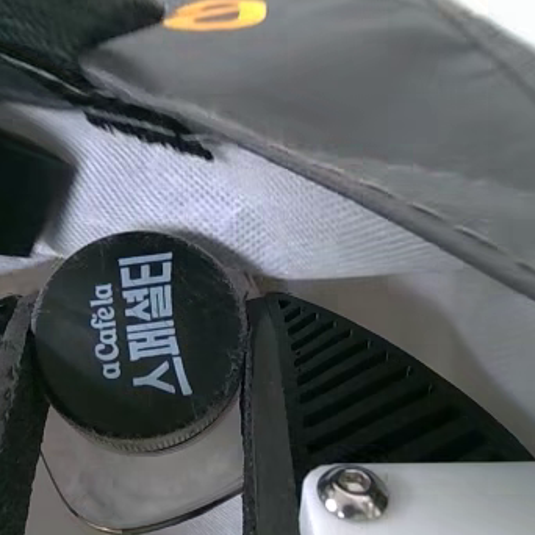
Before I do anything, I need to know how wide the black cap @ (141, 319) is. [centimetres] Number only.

3.6

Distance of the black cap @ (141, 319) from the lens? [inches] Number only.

4.2

